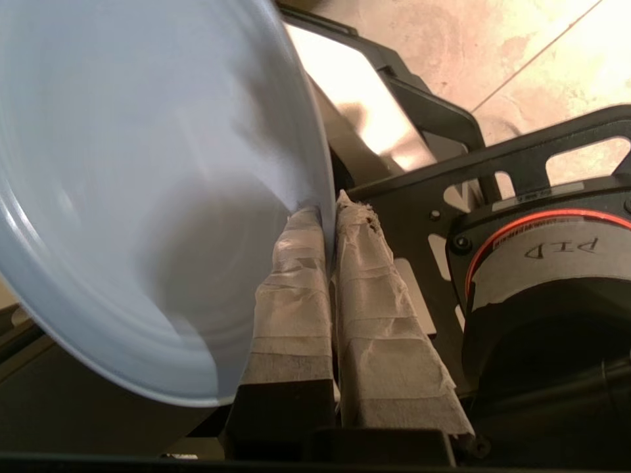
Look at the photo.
What's the 3D distance the plate at (89, 190) to point (560, 23) in centimetres? Roughly is fine.
The distance from the plate at (89, 190) to point (560, 23) is 56 cm.

Which one is closer to the lens, point (511, 48) or point (4, 201), in this image?
Comparing how far point (511, 48) and point (4, 201) are from the camera, the nearer is point (4, 201).

closer one? point (110, 296) / point (560, 23)
For point (110, 296) versus point (560, 23), closer to the camera is point (110, 296).

How far from the camera would you say the plate at (89, 190) is in centimetres? Roughly is fine.
The distance between the lens and the plate at (89, 190) is 20 cm.

How far is point (244, 301) located from point (511, 48) in centimetres? Roughly is fine.
The segment joining point (244, 301) and point (511, 48) has a length of 52 cm.

Find the depth of point (41, 71). Give it in centimetres. Roughly is fine.
Point (41, 71) appears at a camera distance of 17 cm.

